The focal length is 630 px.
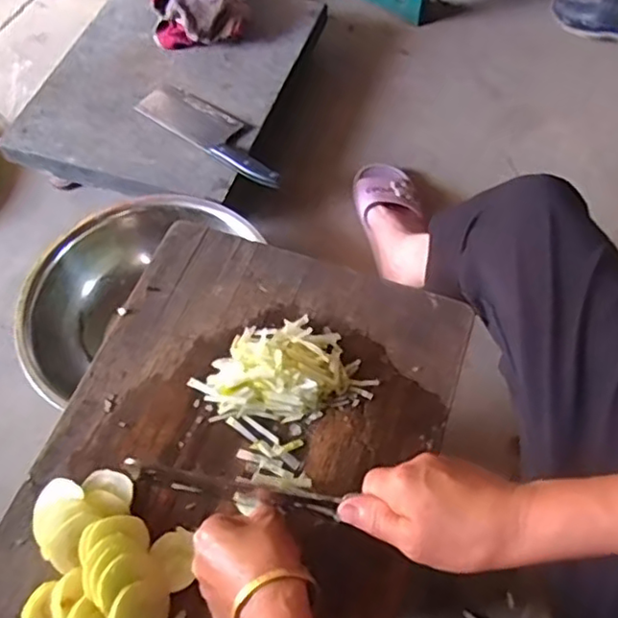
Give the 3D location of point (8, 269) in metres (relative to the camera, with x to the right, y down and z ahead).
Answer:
(-0.498, -0.066, 1.050)

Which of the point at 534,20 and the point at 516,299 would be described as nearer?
the point at 516,299

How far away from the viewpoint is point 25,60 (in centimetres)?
134.3

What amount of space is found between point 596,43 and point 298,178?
26.35 inches

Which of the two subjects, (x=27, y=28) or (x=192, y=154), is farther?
(x=27, y=28)

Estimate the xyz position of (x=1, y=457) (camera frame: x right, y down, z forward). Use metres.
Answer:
(-0.438, 0.211, 0.904)

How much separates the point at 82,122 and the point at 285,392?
763mm

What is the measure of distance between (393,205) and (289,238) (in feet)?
0.63

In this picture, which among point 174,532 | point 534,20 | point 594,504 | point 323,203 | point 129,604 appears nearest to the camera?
point 594,504

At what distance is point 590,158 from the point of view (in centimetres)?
112.9

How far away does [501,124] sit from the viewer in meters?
1.18

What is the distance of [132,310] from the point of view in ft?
1.99

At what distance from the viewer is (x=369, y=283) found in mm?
619

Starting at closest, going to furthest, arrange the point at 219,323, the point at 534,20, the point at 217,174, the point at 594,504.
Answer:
the point at 594,504 → the point at 219,323 → the point at 217,174 → the point at 534,20

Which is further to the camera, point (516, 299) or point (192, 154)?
point (192, 154)

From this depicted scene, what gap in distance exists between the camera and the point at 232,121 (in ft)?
3.45

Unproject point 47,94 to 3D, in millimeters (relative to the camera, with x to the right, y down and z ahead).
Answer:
(-451, -370, 1094)

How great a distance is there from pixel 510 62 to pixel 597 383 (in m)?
0.98

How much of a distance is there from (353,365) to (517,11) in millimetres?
1136

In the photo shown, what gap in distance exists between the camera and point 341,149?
1.17 meters

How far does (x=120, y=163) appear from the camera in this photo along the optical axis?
106.3 cm

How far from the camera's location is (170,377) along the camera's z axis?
0.57 meters

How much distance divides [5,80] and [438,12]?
3.061 ft
